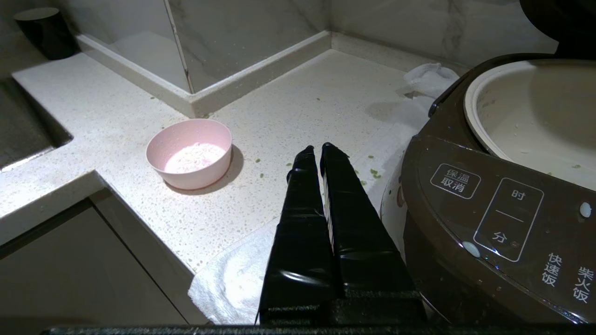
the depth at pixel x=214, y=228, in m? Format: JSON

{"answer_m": 0.377}

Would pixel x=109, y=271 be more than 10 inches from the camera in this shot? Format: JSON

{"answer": true}

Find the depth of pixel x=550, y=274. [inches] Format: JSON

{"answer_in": 4.9}

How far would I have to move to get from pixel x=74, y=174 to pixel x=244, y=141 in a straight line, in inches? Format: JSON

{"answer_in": 10.2}

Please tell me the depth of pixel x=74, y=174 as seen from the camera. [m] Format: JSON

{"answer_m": 0.452}

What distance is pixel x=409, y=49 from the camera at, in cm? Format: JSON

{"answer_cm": 64.9}

